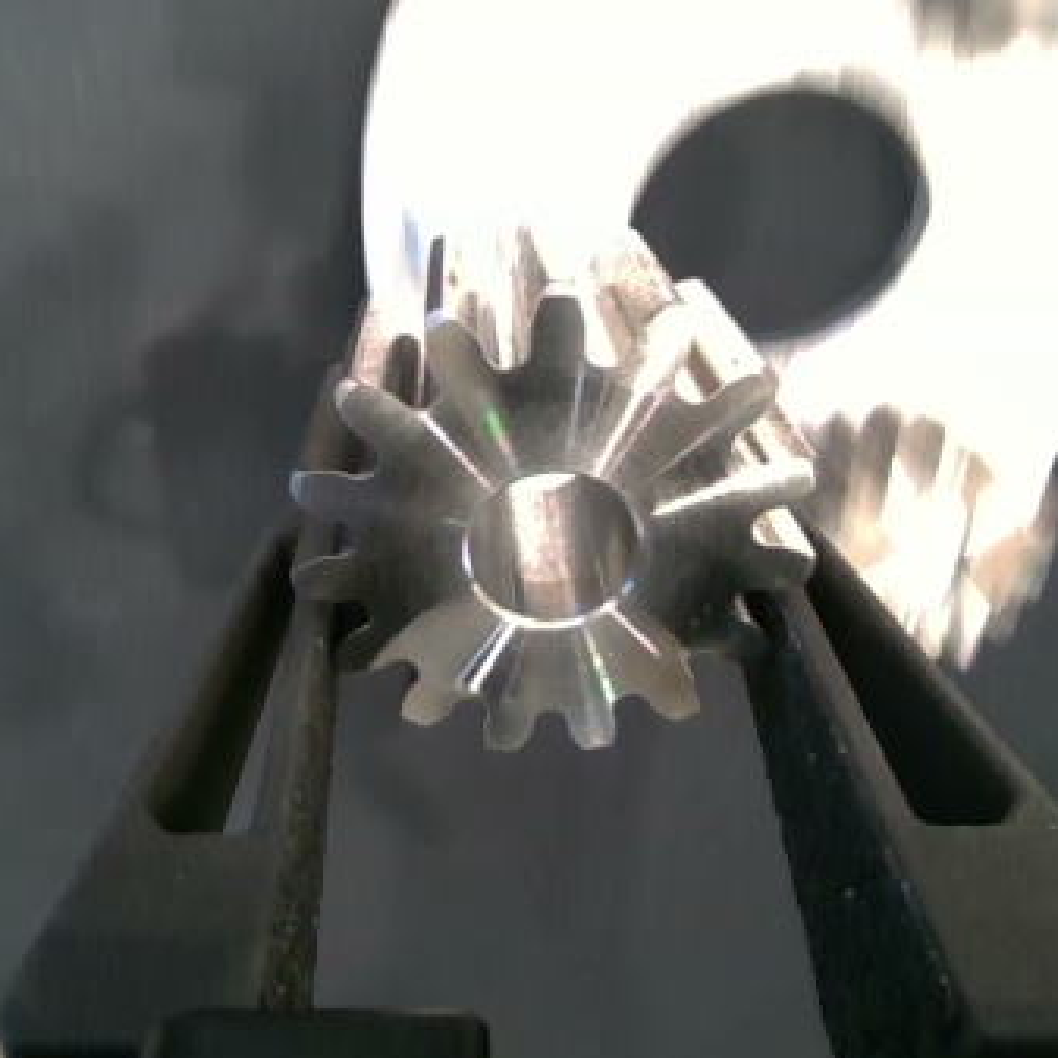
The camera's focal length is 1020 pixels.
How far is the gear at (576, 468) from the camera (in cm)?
10.1
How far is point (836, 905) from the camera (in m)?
0.085
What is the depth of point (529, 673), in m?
0.104
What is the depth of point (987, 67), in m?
0.160
